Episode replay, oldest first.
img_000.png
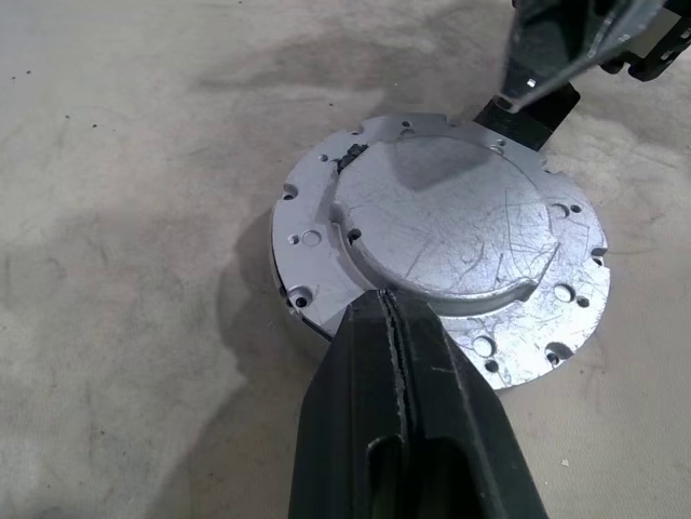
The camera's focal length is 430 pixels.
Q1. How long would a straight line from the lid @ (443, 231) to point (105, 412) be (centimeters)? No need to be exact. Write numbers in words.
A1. ten centimetres

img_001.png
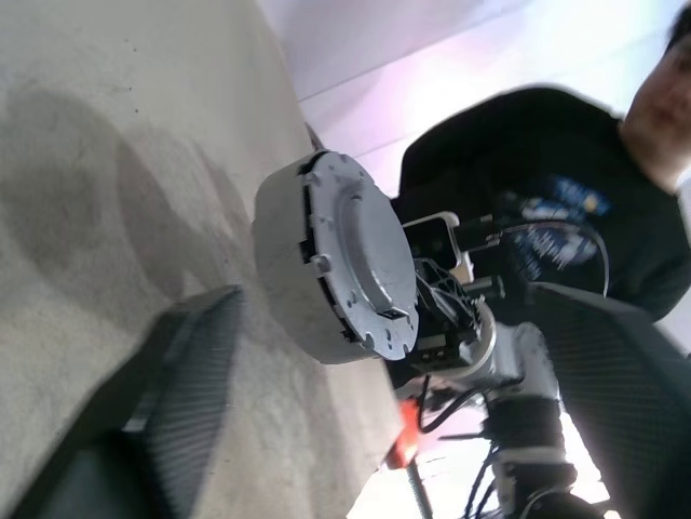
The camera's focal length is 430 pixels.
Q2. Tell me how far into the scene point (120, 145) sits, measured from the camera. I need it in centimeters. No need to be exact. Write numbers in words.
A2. nineteen centimetres

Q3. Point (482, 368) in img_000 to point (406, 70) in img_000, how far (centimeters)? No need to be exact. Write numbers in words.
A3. fourteen centimetres

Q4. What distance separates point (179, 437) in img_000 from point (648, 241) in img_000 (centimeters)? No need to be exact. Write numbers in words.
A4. sixteen centimetres

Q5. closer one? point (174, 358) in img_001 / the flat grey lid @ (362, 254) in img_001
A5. point (174, 358) in img_001

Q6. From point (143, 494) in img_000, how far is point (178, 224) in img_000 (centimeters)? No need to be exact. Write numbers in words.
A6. eight centimetres

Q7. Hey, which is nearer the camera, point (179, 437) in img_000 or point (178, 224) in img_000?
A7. point (179, 437) in img_000

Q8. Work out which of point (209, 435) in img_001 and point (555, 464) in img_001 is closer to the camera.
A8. point (209, 435) in img_001

